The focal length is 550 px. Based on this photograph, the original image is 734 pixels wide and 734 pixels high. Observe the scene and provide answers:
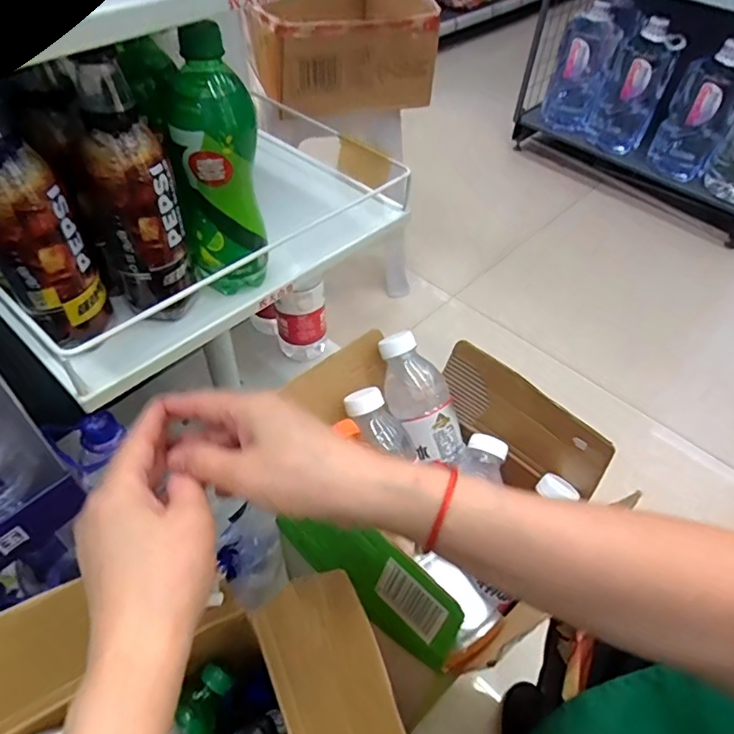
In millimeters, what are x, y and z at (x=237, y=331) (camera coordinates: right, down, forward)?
(-232, -64, 985)

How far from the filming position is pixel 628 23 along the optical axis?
5.967 feet

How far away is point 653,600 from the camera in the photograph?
10.16 inches

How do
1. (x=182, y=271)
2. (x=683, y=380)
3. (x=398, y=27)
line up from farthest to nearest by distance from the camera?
(x=683, y=380)
(x=398, y=27)
(x=182, y=271)

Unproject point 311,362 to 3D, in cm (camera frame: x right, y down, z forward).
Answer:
(-10.0, -0.8, 98.9)

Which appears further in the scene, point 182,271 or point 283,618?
point 182,271

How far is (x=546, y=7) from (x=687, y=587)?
1989mm

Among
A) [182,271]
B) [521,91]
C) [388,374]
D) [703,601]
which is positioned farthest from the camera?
[521,91]

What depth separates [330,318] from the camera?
132.7cm

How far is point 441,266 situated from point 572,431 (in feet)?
3.386

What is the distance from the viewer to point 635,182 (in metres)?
1.781

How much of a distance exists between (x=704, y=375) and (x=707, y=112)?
98.8cm

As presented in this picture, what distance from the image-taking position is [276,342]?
0.992m

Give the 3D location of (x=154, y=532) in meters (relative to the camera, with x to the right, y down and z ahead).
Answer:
(-0.097, 0.076, 0.251)

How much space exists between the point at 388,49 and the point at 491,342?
0.631 meters

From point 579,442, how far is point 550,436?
33mm

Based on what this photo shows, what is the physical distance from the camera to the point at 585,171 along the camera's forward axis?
6.032 feet

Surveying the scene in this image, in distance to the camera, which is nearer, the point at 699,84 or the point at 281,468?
the point at 281,468

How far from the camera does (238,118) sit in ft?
1.420

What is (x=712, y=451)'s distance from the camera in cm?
110.4

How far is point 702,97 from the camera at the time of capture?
160.1 cm

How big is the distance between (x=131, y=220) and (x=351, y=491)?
0.291 meters

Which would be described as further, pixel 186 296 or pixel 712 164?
pixel 712 164
